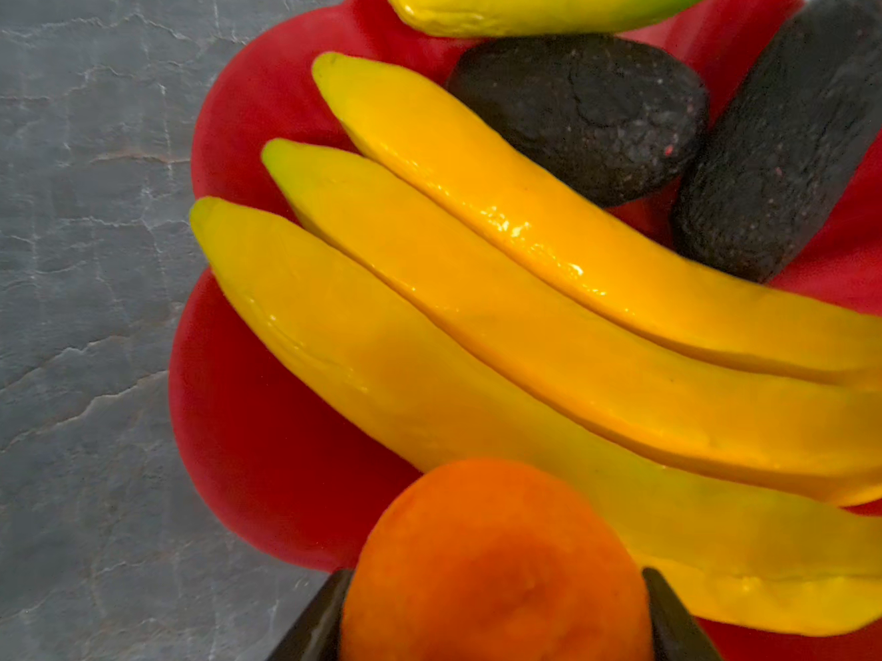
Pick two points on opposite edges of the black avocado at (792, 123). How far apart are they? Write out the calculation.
Physical size ≈ 4.3 cm
Edge pixels: (738, 91), (859, 164)
Size in the image = √((859 - 738)² + (164 - 91)²) = 141 px
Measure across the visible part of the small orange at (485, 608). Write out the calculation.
Physical size ≈ 5.2 cm
Edge pixels: (345, 608), (647, 608)
Size in the image = 647 - 345 = 302 px
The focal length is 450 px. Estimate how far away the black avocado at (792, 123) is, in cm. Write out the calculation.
Depth = focal length · physical size / size in the image = 450 · 4.3 / 141 = 13.7 cm
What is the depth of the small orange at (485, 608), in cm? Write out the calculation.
Depth = focal length · physical size / size in the image = 450 · 5.2 / 302 = 7.7 cm
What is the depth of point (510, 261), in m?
0.140
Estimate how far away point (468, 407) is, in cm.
12.2
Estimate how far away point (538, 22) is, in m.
0.140
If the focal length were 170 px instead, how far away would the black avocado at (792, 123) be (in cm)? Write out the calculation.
Depth = focal length · physical size / size in the image = 170 · 4.3 / 141 = 5.2 cm
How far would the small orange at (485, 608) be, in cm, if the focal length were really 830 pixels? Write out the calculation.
Depth = focal length · physical size / size in the image = 830 · 5.2 / 302 = 14.3 cm
